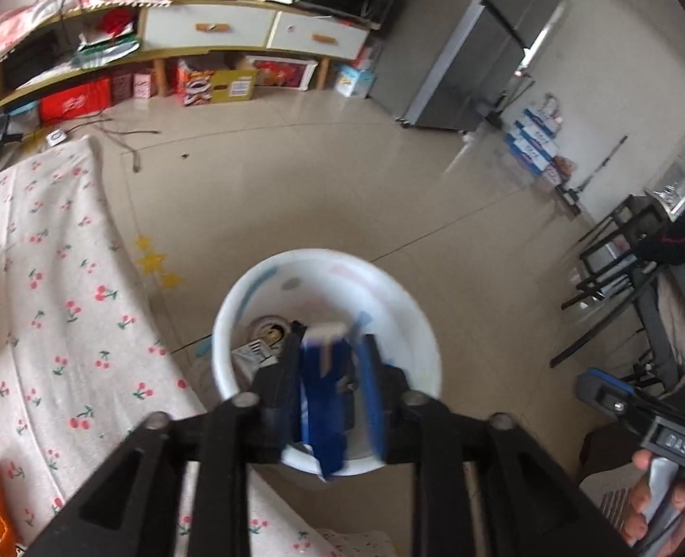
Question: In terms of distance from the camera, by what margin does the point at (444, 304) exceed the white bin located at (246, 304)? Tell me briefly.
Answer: by 50.9 centimeters

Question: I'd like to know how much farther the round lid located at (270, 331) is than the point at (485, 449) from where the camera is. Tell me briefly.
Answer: By about 21.5 centimeters.

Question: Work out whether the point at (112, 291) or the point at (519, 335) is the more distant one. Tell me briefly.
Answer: The point at (519, 335) is more distant.

